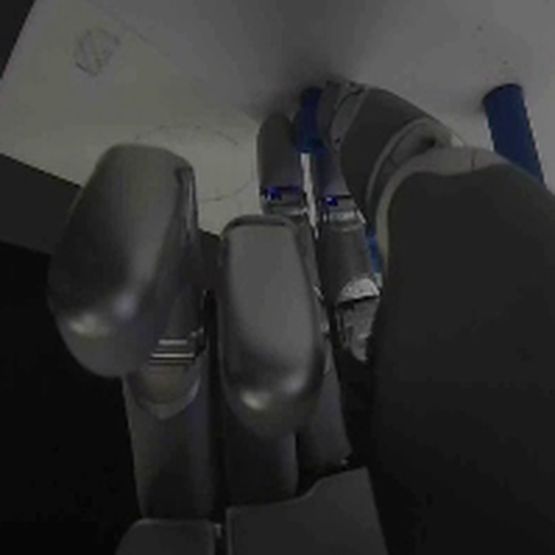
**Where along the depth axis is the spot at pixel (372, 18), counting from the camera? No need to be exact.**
roughly 9cm

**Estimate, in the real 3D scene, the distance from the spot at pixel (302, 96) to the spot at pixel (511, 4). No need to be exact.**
roughly 7cm

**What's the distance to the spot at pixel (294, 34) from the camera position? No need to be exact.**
roughly 10cm

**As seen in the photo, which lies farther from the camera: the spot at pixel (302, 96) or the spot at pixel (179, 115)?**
the spot at pixel (179, 115)

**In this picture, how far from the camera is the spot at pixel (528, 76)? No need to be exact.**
roughly 11cm

